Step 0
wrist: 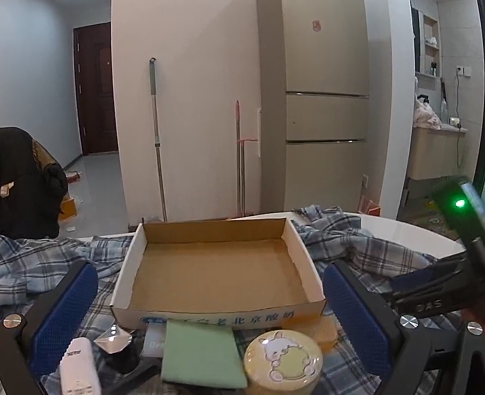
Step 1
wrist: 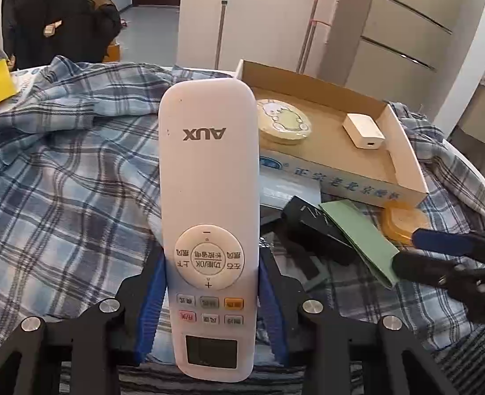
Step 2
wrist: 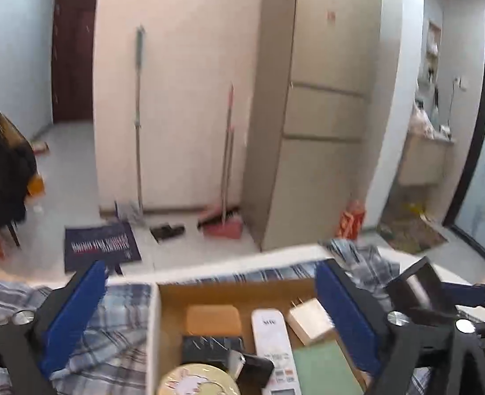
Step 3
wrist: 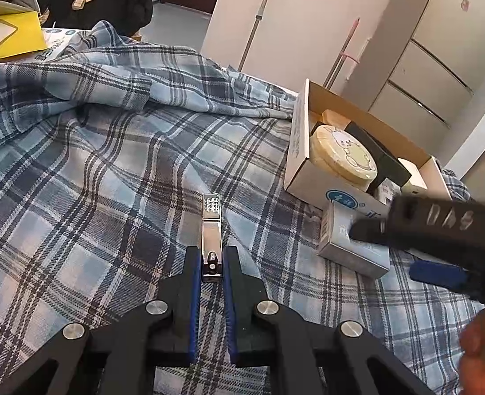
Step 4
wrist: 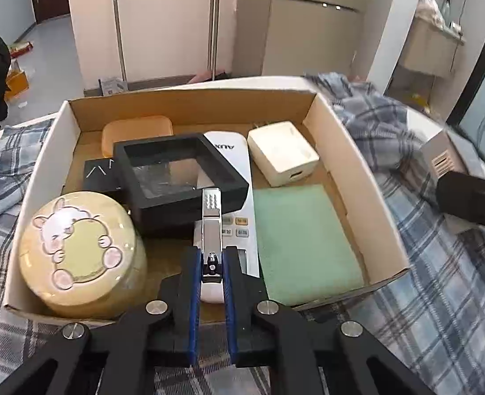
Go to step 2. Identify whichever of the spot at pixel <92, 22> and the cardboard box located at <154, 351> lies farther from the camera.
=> Measured from the camera, the farther of the spot at pixel <92, 22> and the cardboard box located at <154, 351> is the spot at pixel <92, 22>.
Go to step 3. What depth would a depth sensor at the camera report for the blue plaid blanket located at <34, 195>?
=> The range from the camera to the blue plaid blanket located at <34, 195> is 14.0 cm.
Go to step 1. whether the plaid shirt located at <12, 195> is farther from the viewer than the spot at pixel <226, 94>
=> yes
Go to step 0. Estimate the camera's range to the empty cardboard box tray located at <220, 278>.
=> The distance from the camera to the empty cardboard box tray located at <220, 278> comes out to 36.6 cm.
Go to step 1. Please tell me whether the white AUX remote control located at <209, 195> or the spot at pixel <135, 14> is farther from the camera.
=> Comparing the white AUX remote control located at <209, 195> with the spot at pixel <135, 14>, the object at greater depth is the spot at pixel <135, 14>.
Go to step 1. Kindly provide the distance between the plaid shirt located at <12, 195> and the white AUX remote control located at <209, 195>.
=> Between the plaid shirt located at <12, 195> and the white AUX remote control located at <209, 195>, the distance is 22.3 cm.
